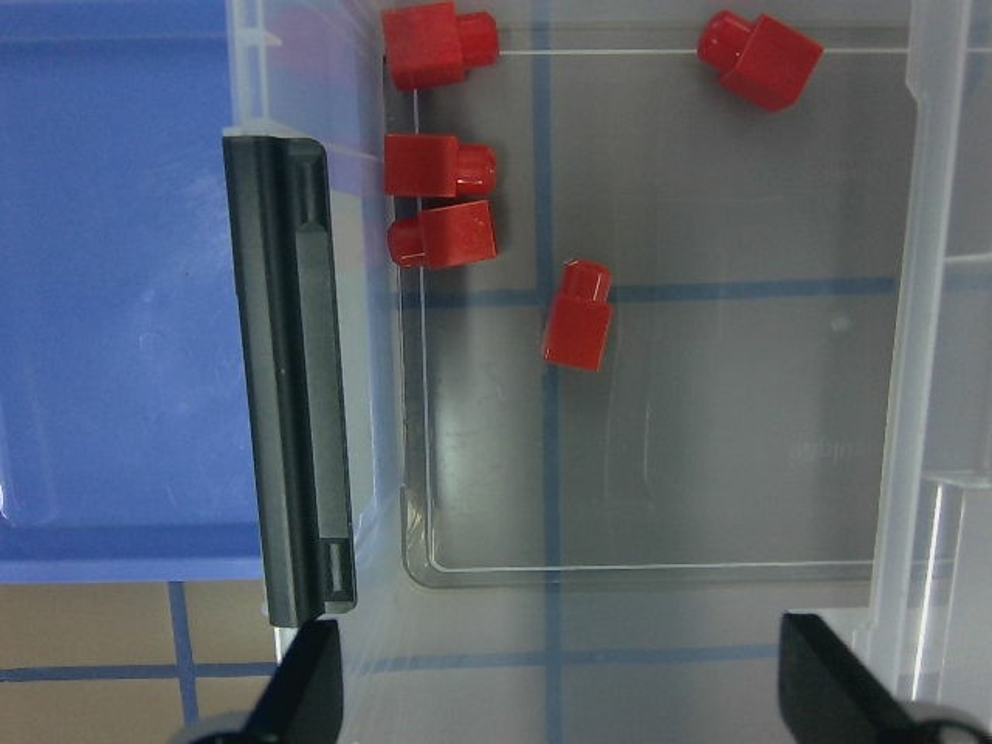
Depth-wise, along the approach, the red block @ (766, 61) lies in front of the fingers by 22.7 cm.
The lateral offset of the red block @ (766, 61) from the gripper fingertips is 12.0 cm to the right.
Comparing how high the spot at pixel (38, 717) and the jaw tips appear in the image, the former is lower.
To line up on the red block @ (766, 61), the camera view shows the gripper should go up.
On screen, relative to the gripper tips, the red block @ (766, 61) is higher.
